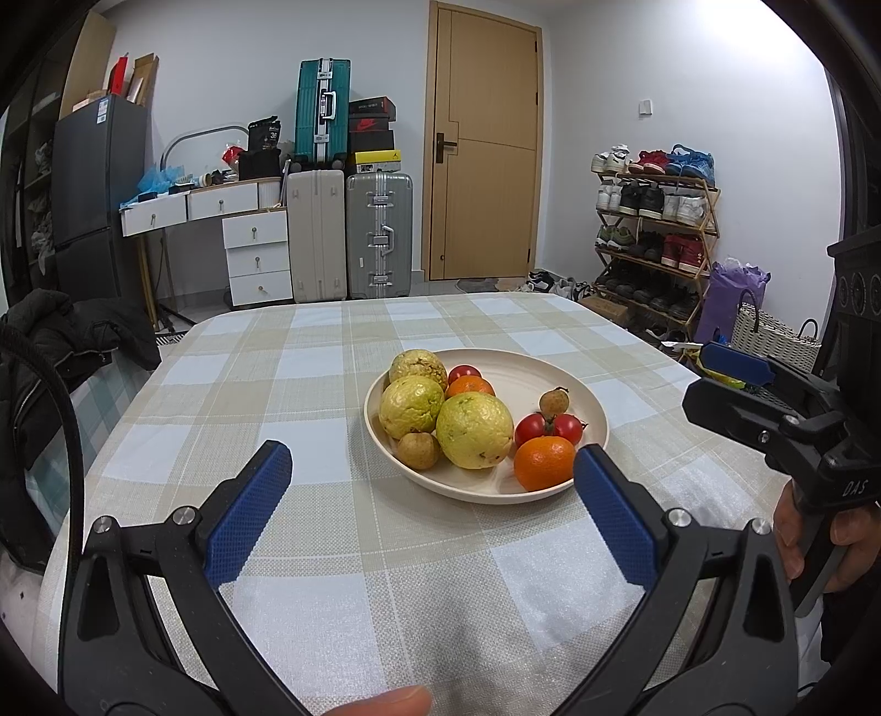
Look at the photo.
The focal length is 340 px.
Operator: Pushed sideways the long way to the frame's border, which border does the shoe rack near 708,232 hit, right or left?
Robot: Left.
Operator: If this photo were rotated 360 degrees, which side would the shoe rack near 708,232 be on, right or left?
Robot: Right.
